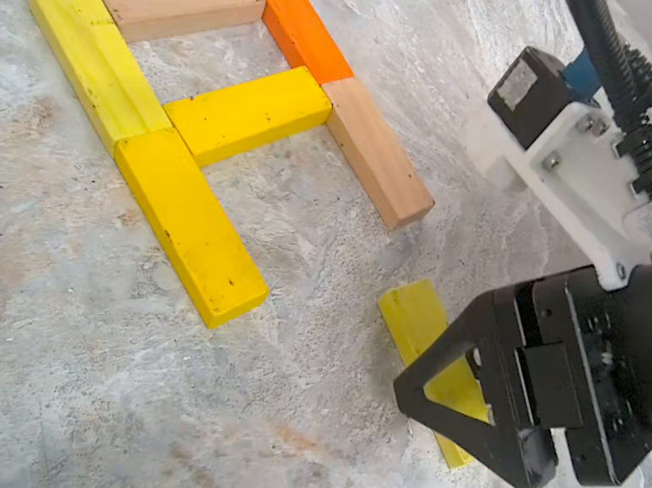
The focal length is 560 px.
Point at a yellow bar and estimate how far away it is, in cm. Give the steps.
Position in the image: (68, 8)
Edge pixels: (65, 73), (124, 41)
Span in pixels = √((124 − 65)² + (73 − 41)²) = 67 px
Real span ≈ 3.1 cm
Distance from the camera = focal length × real span ÷ span in pixels = 560 × 3.1 ÷ 67 = 25.9 cm
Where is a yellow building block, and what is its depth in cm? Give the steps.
Position in the image: (253, 113)
Edge pixels: (240, 84), (261, 146)
Span in pixels = √((261 − 240)² + (146 − 84)²) = 65 px
Real span ≈ 3.3 cm
Distance from the camera = focal length × real span ÷ span in pixels = 560 × 3.3 ÷ 65 = 28.4 cm
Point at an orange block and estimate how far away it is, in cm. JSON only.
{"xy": [298, 29], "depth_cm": 33.6}
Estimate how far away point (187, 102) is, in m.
0.281
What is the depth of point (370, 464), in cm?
26.1
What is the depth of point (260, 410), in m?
0.249
